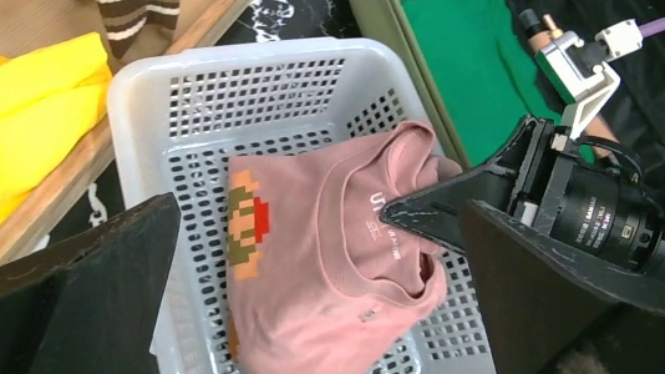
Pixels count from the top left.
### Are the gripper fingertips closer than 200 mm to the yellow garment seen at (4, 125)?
nope

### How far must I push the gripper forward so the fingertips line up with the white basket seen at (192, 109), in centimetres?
21.1 cm or so.

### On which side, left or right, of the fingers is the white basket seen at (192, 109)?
Confirmed: left.

